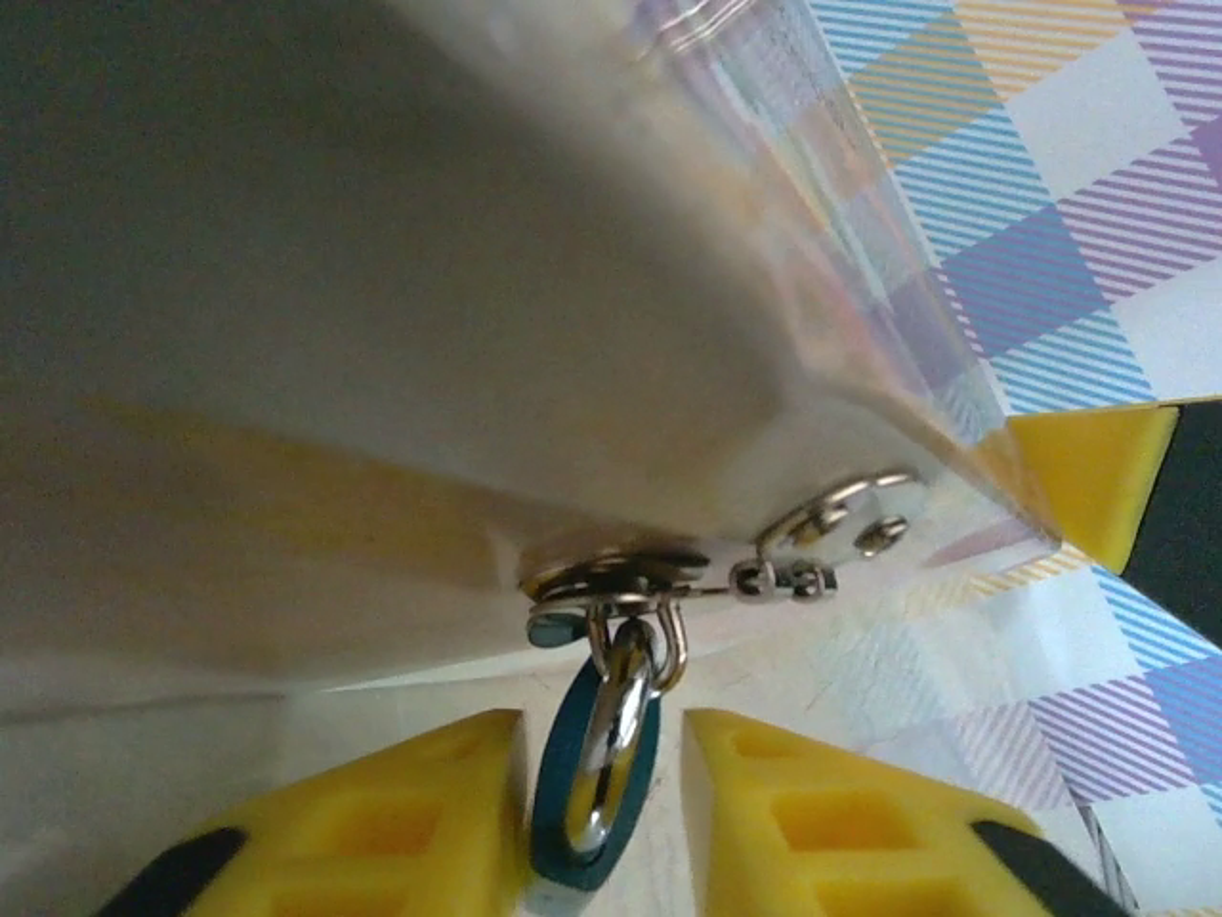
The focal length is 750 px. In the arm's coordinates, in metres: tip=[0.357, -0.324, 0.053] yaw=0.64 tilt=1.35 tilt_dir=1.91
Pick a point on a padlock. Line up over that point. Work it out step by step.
Padlock: pixel (554, 812)
Going straight down, the gripper lands at: (423, 802)
Offset right in the image ≈ -0.013 m (measured parallel to the ground, though from here the point appears right of the landing spot)
Offset up in the image ≈ -0.012 m
Image right, in the arm's axes = (cos(yaw), sin(yaw)) = (cos(0.64), sin(0.64)) = (0.802, 0.597)
Image up, in the arm's axes = (-sin(yaw), cos(yaw)) = (-0.597, 0.802)
Move = offset right × image right + offset up × image up = -0.013 × (0.802, 0.597) + (-0.012) × (-0.597, 0.802) = (-0.003, -0.017) m
New position = tip + move = (0.357, -0.324) + (-0.003, -0.017) = (0.354, -0.341) m
Distance to move = √((-0.003)² + (-0.017)²) = 0.017 m
Lined up before moving (within 0.02 m)? 0.017 < 0.02, so yes
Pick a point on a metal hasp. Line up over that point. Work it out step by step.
Metal hasp: pixel (611, 570)
Going straight down, the gripper lands at: (423, 802)
Offset right in the image ≈ -0.019 m (measured parallel to the ground, though from here the point appears right of the landing spot)
Offset up in the image ≈ 0.010 m
Image right, in the arm's axes = (cos(yaw), sin(yaw)) = (cos(0.64), sin(0.64)) = (0.802, 0.597)
Image up, in the arm's axes = (-sin(yaw), cos(yaw)) = (-0.597, 0.802)
Move = offset right × image right + offset up × image up = -0.019 × (0.802, 0.597) + 0.010 × (-0.597, 0.802) = (-0.021, -0.003) m
New position = tip + move = (0.357, -0.324) + (-0.021, -0.003) = (0.336, -0.327) m
Distance to move = √((-0.021)² + (-0.003)²) = 0.021 m
Lined up before moving (within 0.02 m)? 0.021 ≥ 0.02, so no
